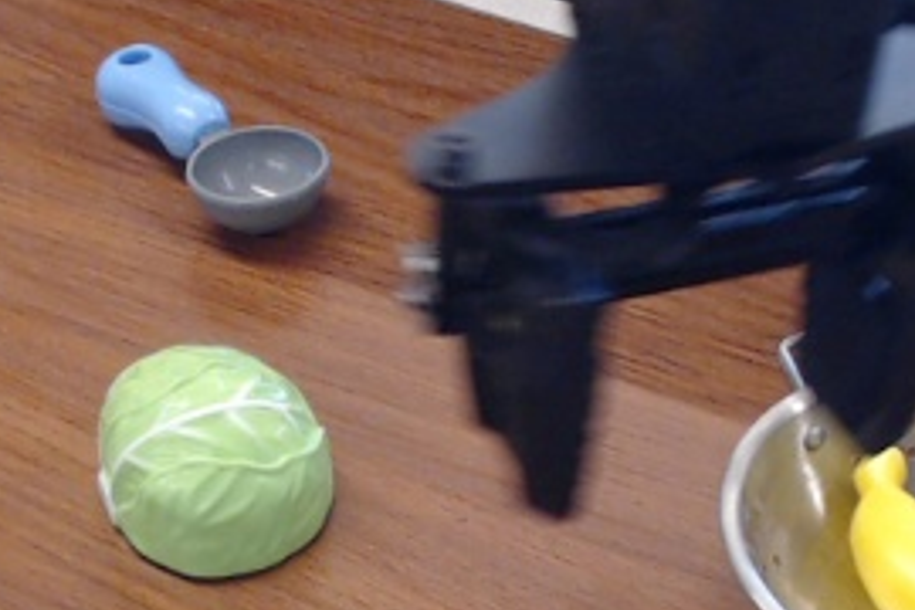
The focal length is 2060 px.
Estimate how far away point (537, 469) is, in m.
0.31
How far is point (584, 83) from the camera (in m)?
0.29
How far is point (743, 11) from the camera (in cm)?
26.5
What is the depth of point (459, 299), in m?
0.29
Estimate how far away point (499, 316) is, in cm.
29.3
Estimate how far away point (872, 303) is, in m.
0.32
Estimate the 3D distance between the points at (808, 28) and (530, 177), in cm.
4.1
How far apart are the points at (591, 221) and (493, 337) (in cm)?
2.3
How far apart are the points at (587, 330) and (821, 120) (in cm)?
4.3
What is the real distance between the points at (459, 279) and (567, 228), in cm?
2.0
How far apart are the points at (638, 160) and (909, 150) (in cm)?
5.3
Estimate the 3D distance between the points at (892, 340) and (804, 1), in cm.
6.9
